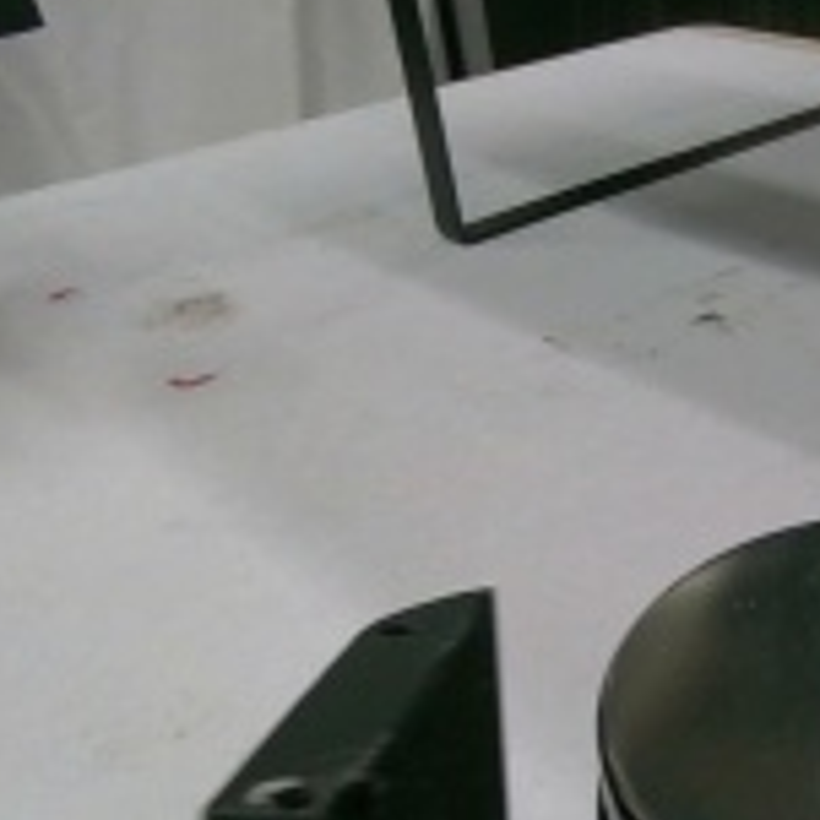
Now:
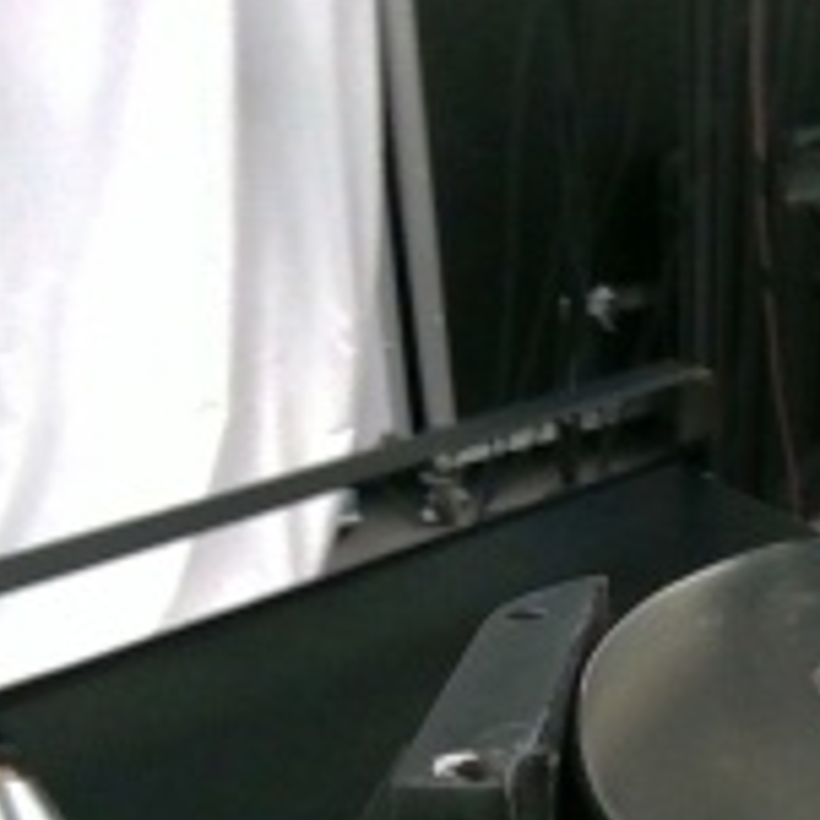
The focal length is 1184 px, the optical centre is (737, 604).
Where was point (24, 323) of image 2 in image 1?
[96, 81]
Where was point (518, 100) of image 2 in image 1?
out of view
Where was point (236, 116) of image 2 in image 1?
out of view
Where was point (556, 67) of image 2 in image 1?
out of view
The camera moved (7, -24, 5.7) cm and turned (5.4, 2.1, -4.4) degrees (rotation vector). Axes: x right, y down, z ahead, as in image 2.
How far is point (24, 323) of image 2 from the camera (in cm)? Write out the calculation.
In image 1: (96, 81)
Lens distortion: small
Without the rotation = (96, 81) rotated by (-5.4, -2.1, 4.4) degrees = (102, 153)
Parallax in y = 153 − 323 = -170 px
Pixels from centre = 153 − 604 = -451 px
Depth = (focal length × move down − pixels from centre × move ahead) / parallax = (1184 × (-24) − (-451) × 5.7) / (-170) = (-28416 − (-2570.7)) / (-170) = -25845.3 / (-170) = 152.0 cm
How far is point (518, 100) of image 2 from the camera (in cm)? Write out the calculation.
In image 1: out of view, so can't triangulate
Depth by eye ≈ 181.8 cm
